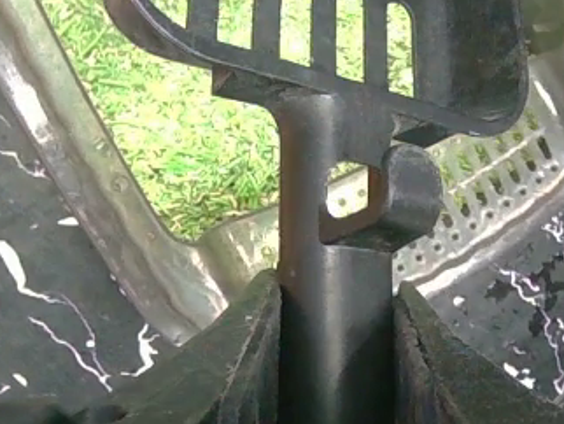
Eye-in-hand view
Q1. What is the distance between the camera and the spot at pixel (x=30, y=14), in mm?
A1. Approx. 251 mm.

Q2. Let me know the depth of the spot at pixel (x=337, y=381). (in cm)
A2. Approx. 11.8 cm.

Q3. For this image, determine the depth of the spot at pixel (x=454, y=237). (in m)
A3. Approx. 0.312 m.

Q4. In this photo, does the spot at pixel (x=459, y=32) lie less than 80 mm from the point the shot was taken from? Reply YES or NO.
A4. NO.

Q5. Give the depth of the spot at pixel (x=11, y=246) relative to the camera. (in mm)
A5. Approx. 347 mm.

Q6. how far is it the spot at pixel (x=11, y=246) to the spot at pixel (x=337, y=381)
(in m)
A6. Approx. 0.269 m.

